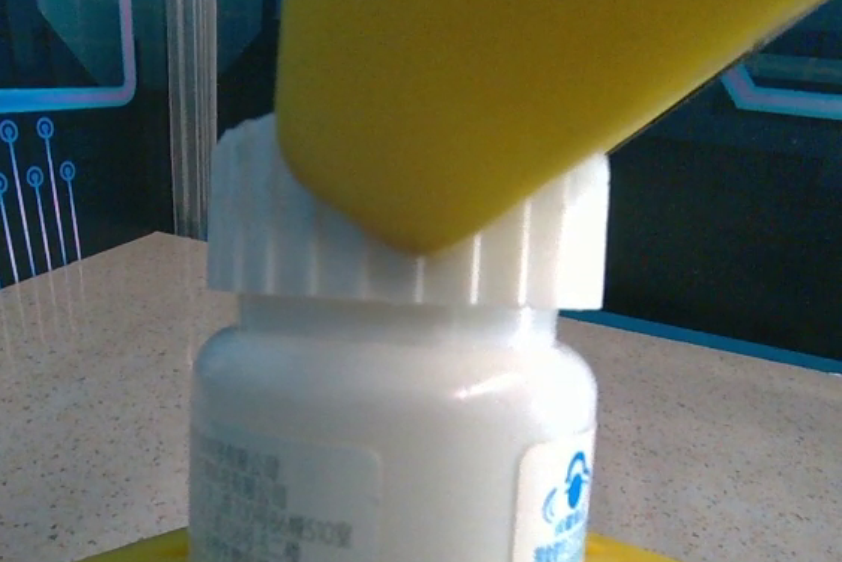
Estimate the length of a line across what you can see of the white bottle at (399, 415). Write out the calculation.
Actual size ≈ 3.9 cm
Edges: (193, 404), (594, 426)
Apparent size = √((594 − 193)² + (426 − 404)²) = 402 px
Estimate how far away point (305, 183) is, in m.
0.048
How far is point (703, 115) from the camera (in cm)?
51.0
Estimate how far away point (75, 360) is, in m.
0.397
